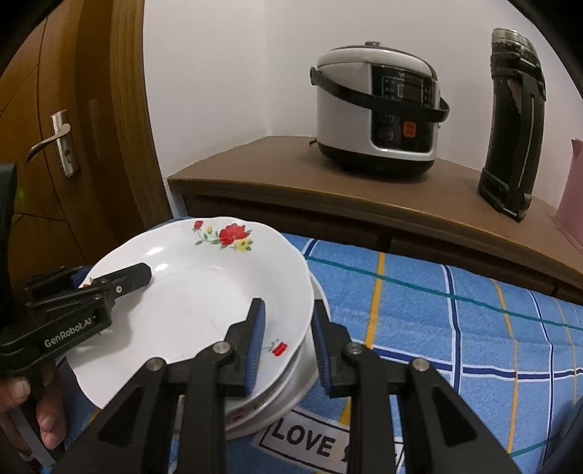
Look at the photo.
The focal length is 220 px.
Q: What's the z-distance of the surface at (238, 300) from the camera? Reply in plain English.
A: From the look of it, the surface at (238, 300) is 6.0 inches from the camera.
Q: Looking at this photo, is the surface at (176, 272) or the surface at (445, 365) farther from where the picture was taken? Reply in plain English.
A: Of the surface at (176, 272) and the surface at (445, 365), the more distant from the viewpoint is the surface at (176, 272).
Q: What distance is there between the surface at (238, 300) and the surface at (324, 91)? Reply in plain English.
A: Between the surface at (238, 300) and the surface at (324, 91), the distance is 11.8 inches.
Q: What distance is the surface at (324, 91) from the camera at? Reply in plain English.
A: The distance between the camera and the surface at (324, 91) comes out to 10.2 inches.
Q: Please identify which of the surface at (233, 73) and the surface at (407, 104) is nearest the camera. Reply in plain English.
A: Checking the surface at (233, 73) against the surface at (407, 104), the one with less depth is the surface at (407, 104).
Q: I want to know how far the surface at (392, 133) is from the camera. Reply in plain English.
A: From the lens, the surface at (392, 133) is about 9.5 inches away.
